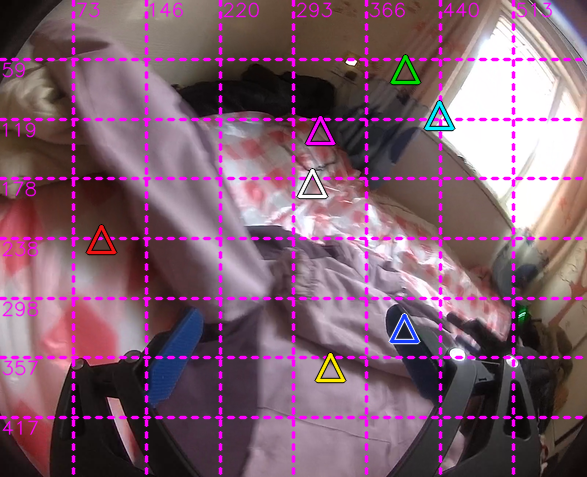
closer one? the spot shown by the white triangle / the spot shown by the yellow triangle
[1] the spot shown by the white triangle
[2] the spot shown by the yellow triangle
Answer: 2
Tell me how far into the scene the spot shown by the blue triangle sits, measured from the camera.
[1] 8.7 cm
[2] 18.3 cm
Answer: 1
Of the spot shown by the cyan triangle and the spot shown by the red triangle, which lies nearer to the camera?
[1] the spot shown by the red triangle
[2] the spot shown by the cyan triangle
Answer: 1
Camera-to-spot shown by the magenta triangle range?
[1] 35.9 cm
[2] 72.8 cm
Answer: 2
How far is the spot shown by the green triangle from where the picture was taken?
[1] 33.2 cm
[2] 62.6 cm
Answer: 2
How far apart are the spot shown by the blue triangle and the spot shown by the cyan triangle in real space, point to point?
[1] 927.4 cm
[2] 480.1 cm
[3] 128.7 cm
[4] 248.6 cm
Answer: 3
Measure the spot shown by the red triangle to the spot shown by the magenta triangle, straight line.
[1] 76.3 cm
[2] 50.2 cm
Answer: 1
